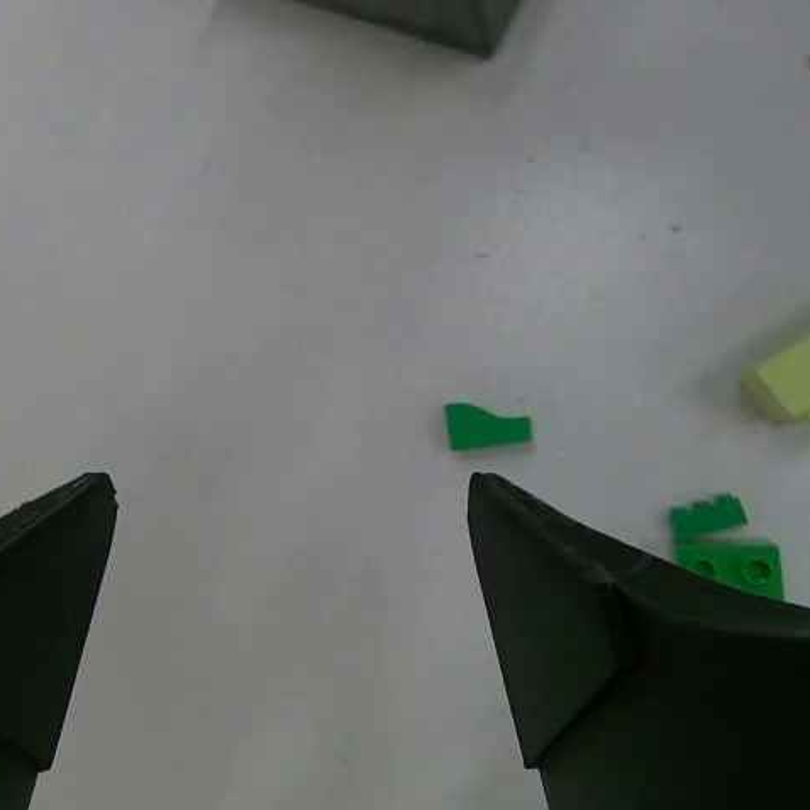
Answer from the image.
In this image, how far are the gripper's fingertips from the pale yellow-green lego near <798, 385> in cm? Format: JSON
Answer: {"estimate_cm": 17}
